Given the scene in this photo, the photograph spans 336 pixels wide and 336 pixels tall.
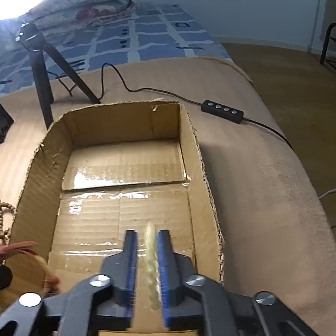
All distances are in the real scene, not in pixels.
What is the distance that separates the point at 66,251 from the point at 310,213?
11.39 inches

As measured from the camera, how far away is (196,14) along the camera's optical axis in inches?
51.36

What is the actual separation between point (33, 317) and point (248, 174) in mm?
273

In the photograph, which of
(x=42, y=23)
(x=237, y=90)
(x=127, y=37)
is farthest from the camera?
(x=42, y=23)

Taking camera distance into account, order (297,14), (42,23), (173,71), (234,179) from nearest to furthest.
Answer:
1. (234,179)
2. (173,71)
3. (42,23)
4. (297,14)

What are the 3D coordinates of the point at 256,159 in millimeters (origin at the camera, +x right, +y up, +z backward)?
(121, 12, -295)

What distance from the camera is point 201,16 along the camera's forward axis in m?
1.316

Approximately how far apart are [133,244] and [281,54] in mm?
1773

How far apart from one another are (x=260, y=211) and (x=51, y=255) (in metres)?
0.239

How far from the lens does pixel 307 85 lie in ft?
3.618

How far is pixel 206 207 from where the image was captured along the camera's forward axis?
188mm

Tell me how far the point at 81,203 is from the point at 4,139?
0.839 ft

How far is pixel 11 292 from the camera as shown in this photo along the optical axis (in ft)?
0.456

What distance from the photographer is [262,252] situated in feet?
0.700

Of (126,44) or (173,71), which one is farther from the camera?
(126,44)

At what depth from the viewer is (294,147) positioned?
2.535 ft

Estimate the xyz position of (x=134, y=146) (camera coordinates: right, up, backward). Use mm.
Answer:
(-45, 30, -307)

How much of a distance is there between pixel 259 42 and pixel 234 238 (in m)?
1.760

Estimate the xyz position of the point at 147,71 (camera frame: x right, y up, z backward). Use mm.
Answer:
(-42, 217, -477)

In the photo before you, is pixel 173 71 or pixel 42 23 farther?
pixel 42 23

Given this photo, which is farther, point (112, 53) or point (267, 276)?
point (112, 53)

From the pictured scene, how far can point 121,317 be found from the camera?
0.203 feet

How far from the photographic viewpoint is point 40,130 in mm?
361
